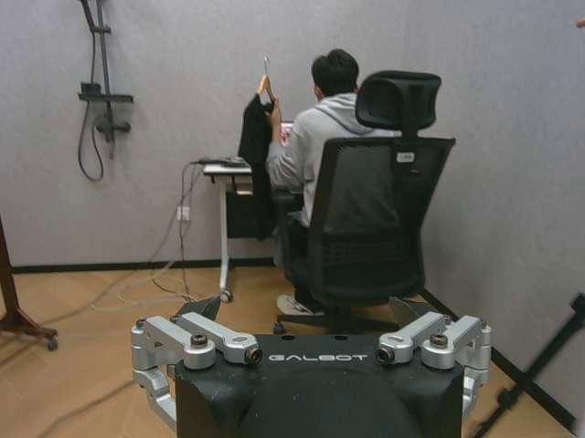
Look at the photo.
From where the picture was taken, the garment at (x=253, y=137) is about 146.0 centimeters away.
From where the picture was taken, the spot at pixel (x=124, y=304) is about 201.2 centimeters away.
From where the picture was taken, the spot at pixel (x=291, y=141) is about 139.4 centimeters away.
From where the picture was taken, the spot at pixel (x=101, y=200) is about 228.4 centimeters away.
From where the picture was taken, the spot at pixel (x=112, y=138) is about 215.5 centimeters away.
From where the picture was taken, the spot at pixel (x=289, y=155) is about 141.5 centimeters away.
